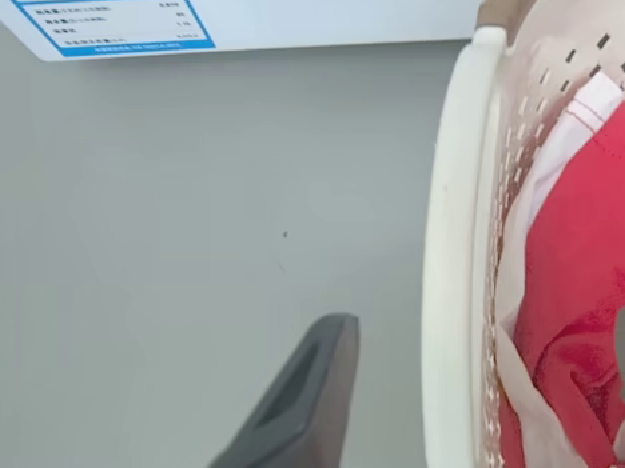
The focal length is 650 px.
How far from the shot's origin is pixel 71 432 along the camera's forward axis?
10.91 inches

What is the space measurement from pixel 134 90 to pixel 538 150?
183 mm

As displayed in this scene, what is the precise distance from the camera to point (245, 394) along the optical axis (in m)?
0.27

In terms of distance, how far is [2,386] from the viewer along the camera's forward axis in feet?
0.94

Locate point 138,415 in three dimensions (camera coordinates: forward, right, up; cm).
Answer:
(27.5, -6.6, -7.1)

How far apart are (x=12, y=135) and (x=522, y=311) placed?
0.751 feet

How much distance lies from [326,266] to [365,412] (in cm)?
6.4

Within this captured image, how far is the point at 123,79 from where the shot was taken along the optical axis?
1.064ft

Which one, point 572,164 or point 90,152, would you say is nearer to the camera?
point 572,164

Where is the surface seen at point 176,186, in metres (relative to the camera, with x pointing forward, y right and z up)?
(0.305, -0.055, 0.020)

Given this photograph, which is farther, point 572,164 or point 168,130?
point 168,130

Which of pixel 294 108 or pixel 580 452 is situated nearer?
pixel 580 452

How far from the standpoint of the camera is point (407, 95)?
0.30 metres

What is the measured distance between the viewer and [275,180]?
301mm

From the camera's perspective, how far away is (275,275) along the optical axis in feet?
0.94

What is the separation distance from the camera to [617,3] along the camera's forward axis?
7.40 inches

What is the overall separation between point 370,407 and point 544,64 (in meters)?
0.14

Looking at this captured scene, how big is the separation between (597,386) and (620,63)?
0.378 ft

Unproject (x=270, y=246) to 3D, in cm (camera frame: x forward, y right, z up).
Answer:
(29.1, -1.6, -0.5)

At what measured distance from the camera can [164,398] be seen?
0.28 metres

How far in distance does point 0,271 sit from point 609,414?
24.6 centimetres
